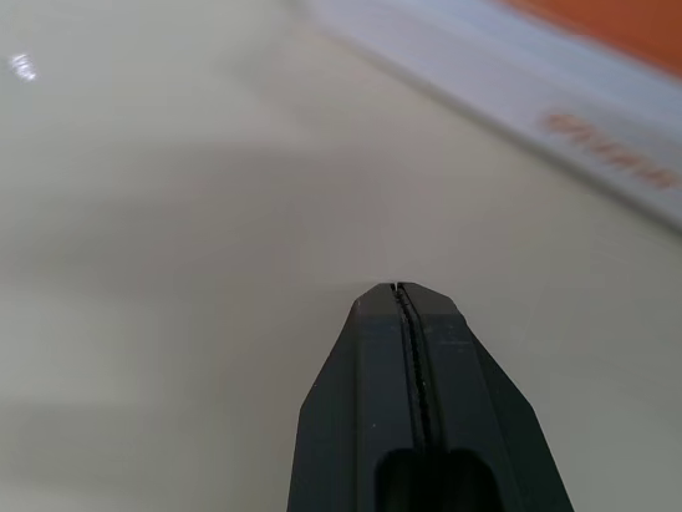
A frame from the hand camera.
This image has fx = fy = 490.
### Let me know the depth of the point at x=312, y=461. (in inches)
~2.3 inches

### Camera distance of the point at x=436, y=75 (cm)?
~11.7 centimetres

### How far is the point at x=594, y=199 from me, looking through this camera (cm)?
~10.1 centimetres

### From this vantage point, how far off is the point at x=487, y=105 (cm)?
~11.1 centimetres

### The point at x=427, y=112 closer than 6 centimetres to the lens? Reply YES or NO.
NO

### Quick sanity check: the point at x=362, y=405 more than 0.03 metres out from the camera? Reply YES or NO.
YES

